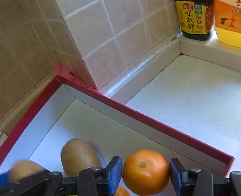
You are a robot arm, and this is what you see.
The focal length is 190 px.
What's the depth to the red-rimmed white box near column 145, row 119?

0.20 meters.

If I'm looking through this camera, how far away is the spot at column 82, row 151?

0.23 meters.

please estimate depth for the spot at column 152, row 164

0.12 meters.

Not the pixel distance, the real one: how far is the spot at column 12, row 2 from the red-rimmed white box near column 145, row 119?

0.38 meters.

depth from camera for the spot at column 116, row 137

0.27 meters.

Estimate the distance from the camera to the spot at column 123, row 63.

0.36 meters.

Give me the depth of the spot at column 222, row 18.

0.32 meters.

